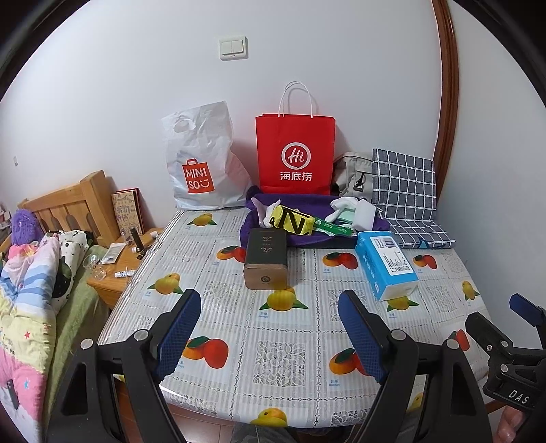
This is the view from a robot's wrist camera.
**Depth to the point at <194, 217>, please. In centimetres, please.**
About 60.8 cm from the camera.

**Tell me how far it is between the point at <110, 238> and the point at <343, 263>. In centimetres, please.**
Somewhere around 100.2 cm.

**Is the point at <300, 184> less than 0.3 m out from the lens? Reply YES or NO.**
NO.

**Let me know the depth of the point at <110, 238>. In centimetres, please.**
80.2 cm from the camera.

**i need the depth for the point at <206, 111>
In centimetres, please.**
Close to 42.9 cm.

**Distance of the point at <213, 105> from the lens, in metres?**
It's roughly 0.426 m from the lens.

